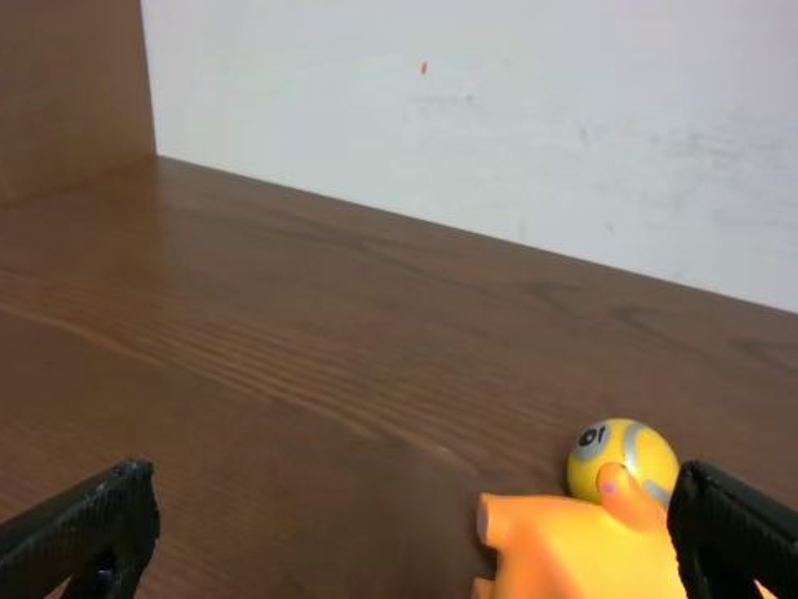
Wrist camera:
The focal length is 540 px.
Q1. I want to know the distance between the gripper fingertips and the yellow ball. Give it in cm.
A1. 22.1 cm

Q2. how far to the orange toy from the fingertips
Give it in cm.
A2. 15.2 cm

